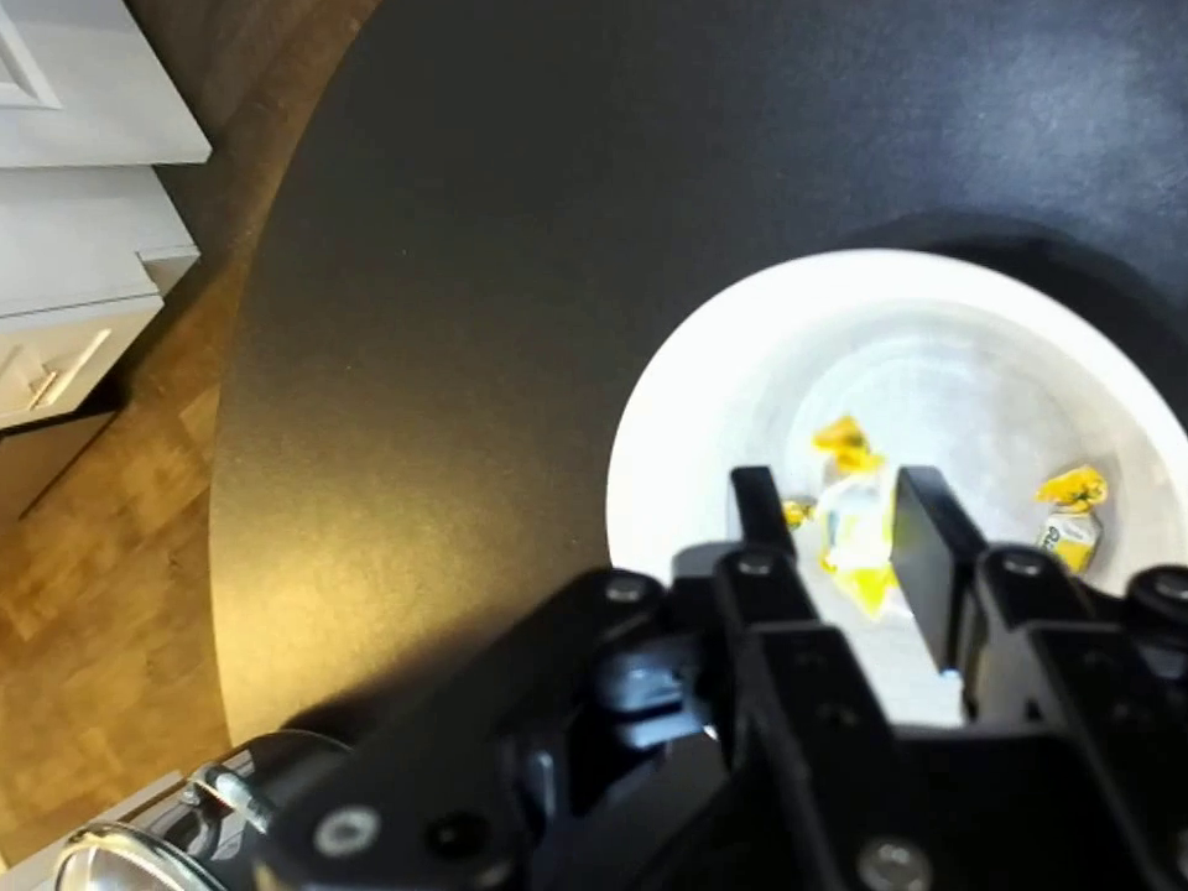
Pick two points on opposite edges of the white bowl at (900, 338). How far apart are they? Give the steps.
Actual span ≈ 13.7 cm
Edge pixels: (623, 410), (1179, 426)
Span in the image = √((1179 − 623)² + (426 − 410)²) = 556 px
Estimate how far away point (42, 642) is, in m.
2.425
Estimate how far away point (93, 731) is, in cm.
242.3
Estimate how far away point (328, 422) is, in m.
0.450
